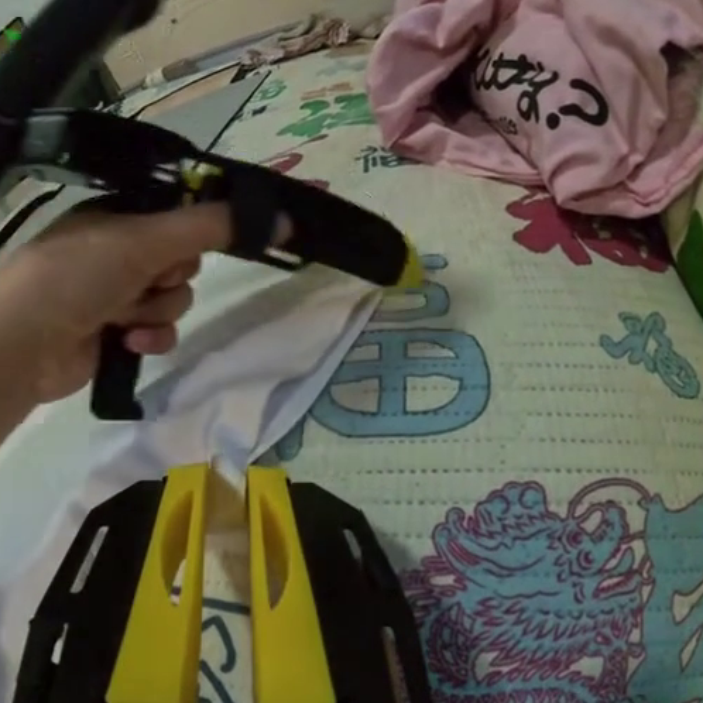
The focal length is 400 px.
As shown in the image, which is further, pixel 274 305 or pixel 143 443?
pixel 274 305

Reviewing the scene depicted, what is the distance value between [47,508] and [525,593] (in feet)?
1.302

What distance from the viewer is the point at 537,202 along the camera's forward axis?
48.1 cm

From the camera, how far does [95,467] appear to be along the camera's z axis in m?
0.296

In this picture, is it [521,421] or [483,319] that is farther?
[483,319]

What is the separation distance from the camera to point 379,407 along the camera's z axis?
0.302m

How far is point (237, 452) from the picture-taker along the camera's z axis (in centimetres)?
28.1

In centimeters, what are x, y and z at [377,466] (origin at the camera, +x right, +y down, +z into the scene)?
(2.0, 7.6, 26.9)

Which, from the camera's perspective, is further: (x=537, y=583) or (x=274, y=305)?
(x=274, y=305)

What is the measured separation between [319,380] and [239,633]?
0.656ft

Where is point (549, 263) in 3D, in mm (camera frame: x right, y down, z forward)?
(203, -98, 400)

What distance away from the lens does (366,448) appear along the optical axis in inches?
11.01

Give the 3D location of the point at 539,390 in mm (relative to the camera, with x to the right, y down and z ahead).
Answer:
(144, 21, 297)

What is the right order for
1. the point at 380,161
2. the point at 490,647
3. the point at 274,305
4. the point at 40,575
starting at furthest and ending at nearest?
the point at 380,161 > the point at 274,305 > the point at 40,575 > the point at 490,647

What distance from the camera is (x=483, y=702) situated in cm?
16.1

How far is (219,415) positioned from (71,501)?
0.162 meters

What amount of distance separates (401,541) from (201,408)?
0.646 ft

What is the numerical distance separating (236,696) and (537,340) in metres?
0.346

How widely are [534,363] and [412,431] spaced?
118mm

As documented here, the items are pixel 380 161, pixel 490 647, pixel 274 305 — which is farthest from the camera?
pixel 380 161

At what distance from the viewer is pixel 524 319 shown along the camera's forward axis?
349 mm

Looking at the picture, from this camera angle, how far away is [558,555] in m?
0.215

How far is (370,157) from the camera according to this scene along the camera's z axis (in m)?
0.619
